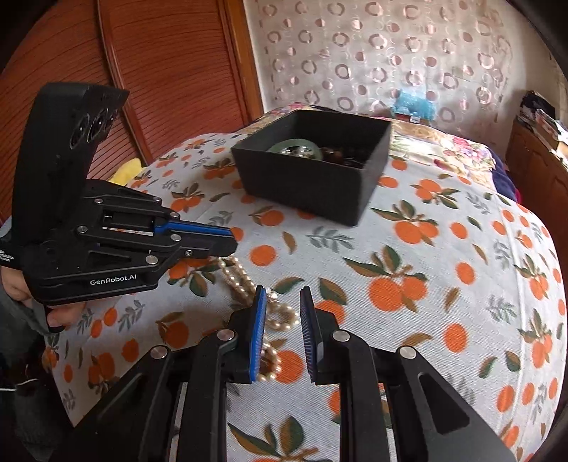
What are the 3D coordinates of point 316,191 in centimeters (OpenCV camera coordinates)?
(2.7, -3.9, 17.3)

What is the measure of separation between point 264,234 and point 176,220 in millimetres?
76

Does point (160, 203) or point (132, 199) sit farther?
point (160, 203)

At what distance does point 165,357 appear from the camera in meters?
0.06

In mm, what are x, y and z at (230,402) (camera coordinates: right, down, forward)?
(-31, 98, 102)

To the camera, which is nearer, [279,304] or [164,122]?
[279,304]

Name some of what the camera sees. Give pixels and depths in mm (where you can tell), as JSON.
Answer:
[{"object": "bedcover", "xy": [444, 284], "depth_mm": 128}, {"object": "wooden panel", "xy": [142, 71]}]

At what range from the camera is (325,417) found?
3.56 inches

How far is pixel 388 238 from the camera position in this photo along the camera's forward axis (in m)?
0.17

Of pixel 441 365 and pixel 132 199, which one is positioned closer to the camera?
pixel 441 365

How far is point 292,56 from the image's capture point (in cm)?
149.8

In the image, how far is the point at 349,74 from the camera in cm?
142.3

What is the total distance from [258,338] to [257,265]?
8.9cm

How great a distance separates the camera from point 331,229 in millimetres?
180

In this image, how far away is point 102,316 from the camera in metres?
0.15

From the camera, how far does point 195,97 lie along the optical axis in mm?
859

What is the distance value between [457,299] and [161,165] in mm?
466

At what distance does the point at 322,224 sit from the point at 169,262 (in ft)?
0.41
